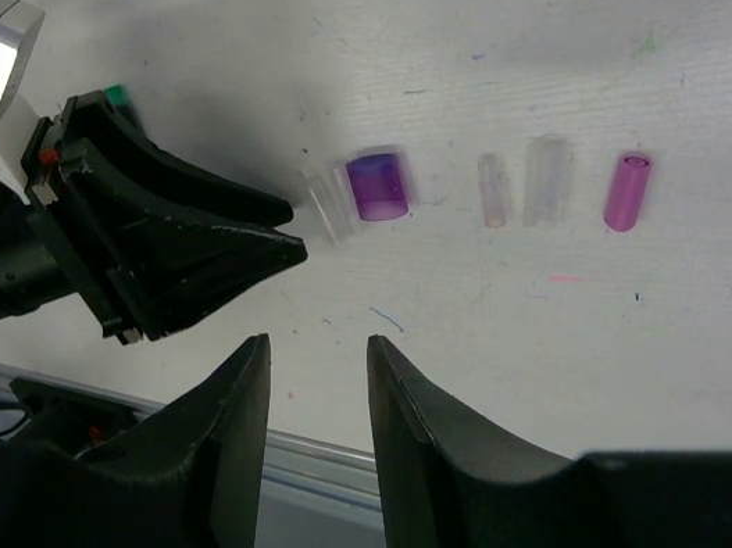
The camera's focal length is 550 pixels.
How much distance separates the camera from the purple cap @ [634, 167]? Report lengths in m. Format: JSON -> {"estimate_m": 0.221}
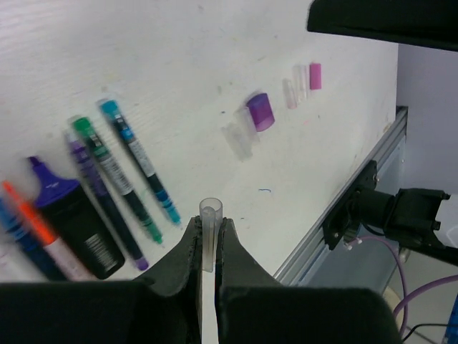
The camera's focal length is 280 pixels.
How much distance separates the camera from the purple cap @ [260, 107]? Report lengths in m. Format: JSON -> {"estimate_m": 0.275}
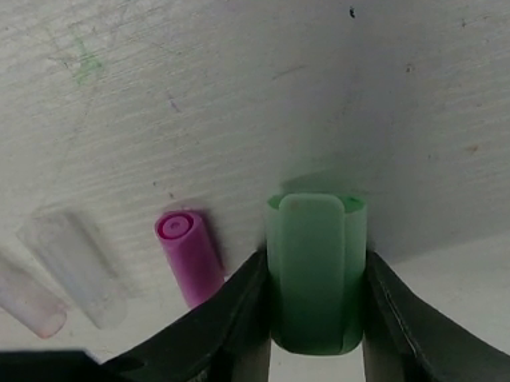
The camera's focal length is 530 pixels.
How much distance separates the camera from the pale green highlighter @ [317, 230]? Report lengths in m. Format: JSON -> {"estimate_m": 0.123}
